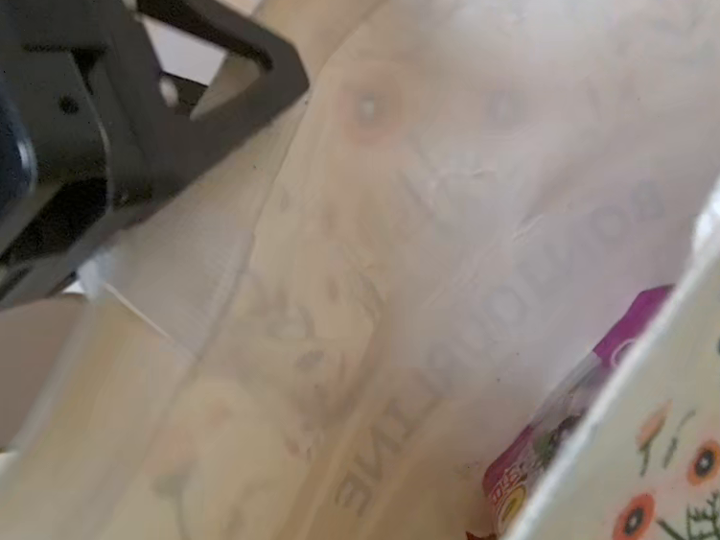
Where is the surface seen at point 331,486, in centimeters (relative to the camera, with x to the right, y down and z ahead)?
(-0.9, 8.0, 25.5)

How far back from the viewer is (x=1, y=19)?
0.376 ft

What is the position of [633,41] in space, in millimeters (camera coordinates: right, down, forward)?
(100, -78, 224)

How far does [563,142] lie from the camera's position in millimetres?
253

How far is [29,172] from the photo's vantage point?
0.111 m

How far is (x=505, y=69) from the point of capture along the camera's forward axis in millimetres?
236

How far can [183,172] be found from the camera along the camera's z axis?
0.473ft

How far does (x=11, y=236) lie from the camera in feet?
0.414

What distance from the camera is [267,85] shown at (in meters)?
0.179

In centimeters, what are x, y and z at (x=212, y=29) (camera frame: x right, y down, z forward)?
(-3.7, -5.9, 17.5)

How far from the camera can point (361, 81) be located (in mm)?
228

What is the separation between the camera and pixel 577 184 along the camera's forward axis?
0.867ft
